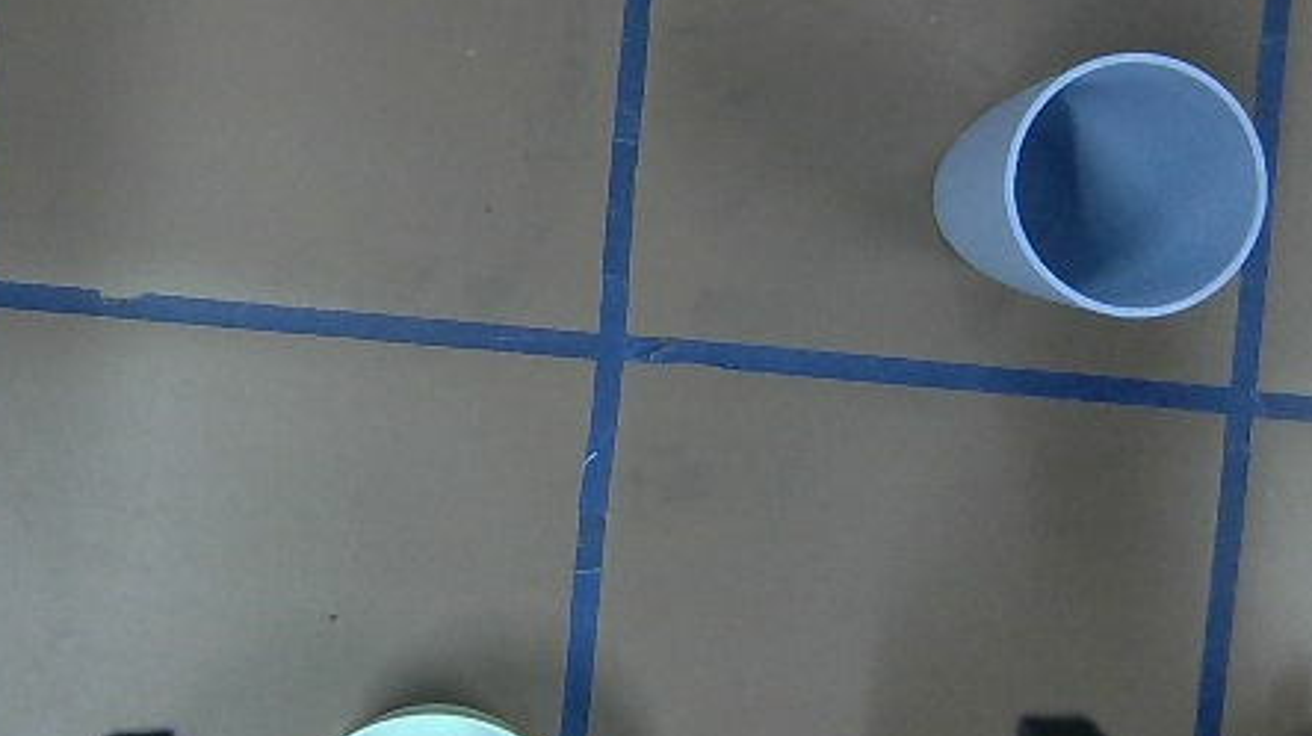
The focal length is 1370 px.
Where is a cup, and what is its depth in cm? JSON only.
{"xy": [1109, 193], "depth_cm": 48.4}
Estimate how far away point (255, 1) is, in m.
0.504
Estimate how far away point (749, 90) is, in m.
0.507
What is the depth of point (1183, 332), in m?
0.510
